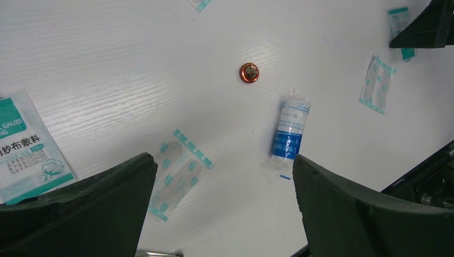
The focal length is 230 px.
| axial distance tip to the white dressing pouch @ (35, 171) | 0.025 m |
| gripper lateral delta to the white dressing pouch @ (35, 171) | left: 0.181 m |
